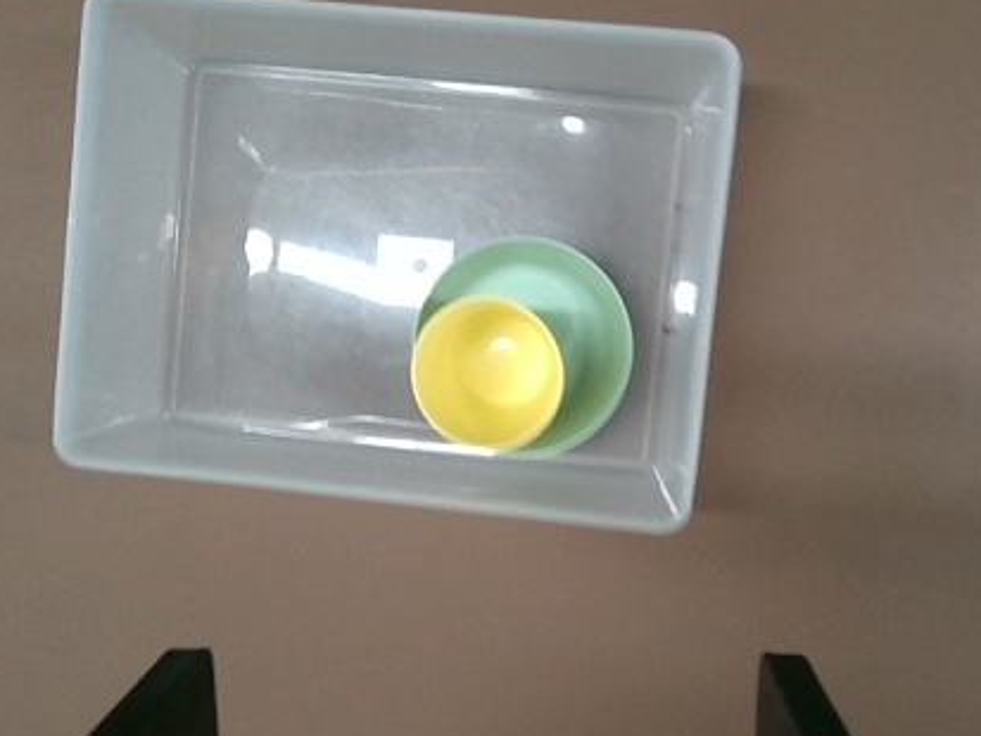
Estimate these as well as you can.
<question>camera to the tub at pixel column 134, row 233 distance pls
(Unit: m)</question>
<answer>0.506</answer>
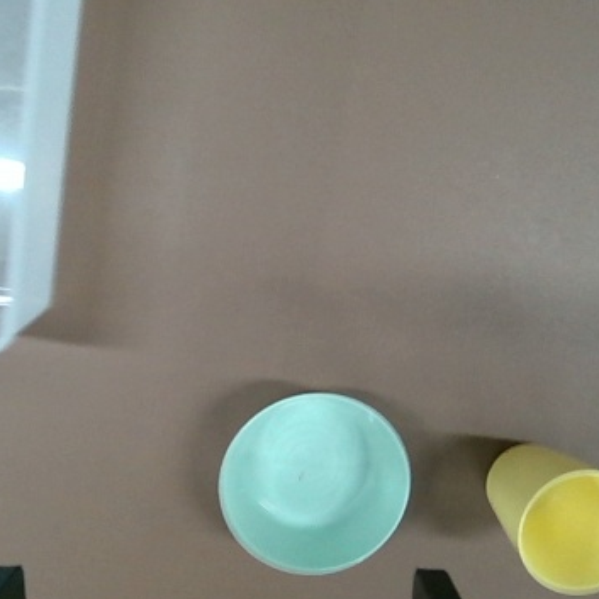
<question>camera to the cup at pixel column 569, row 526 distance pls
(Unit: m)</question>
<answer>0.414</answer>
